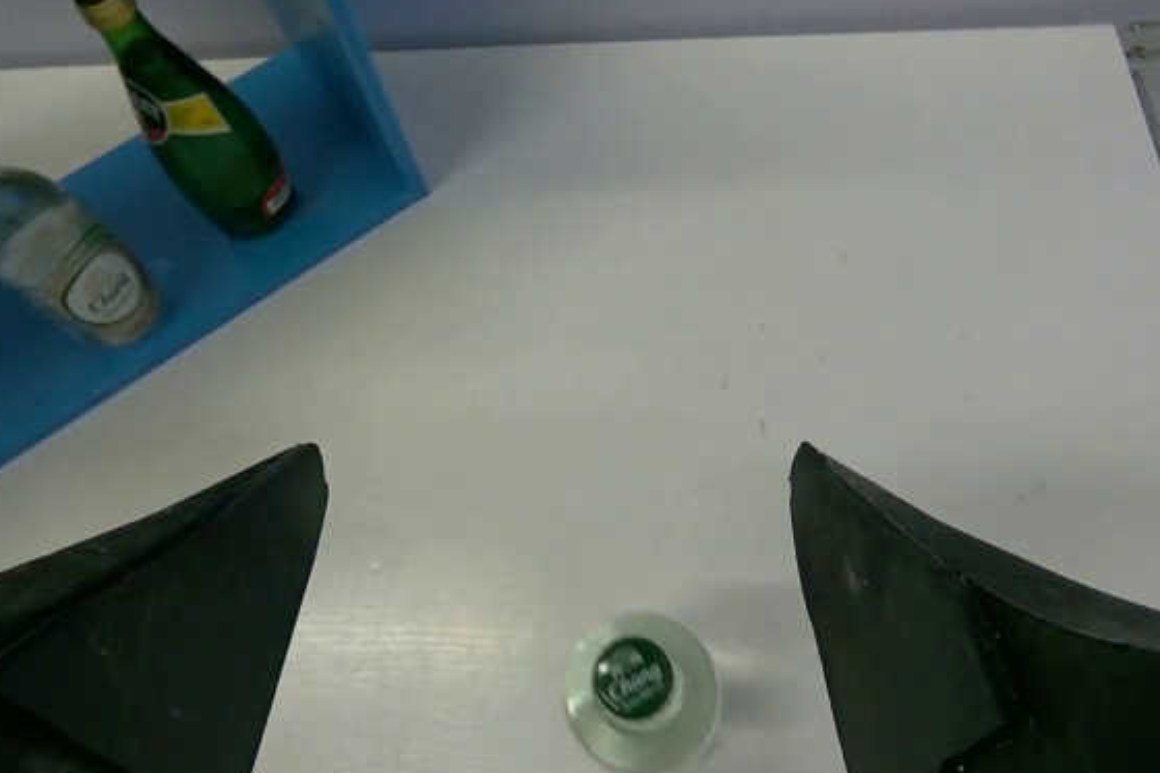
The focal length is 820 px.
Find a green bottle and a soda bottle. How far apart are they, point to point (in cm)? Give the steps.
Green bottle: pixel (208, 144), depth ≈ 49.3 cm
Soda bottle: pixel (19, 226), depth ≈ 44.3 cm
Gap across the image ≈ 10.1 cm
Depth gap = 49.3 - 44.3 = 5.0 cm
Distance = √(gap across the image² + depth gap²) = √(10.1² + 5.0²) = 11.3 cm
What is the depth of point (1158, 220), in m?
0.52
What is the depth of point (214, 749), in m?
0.11
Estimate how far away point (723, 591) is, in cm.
44.4
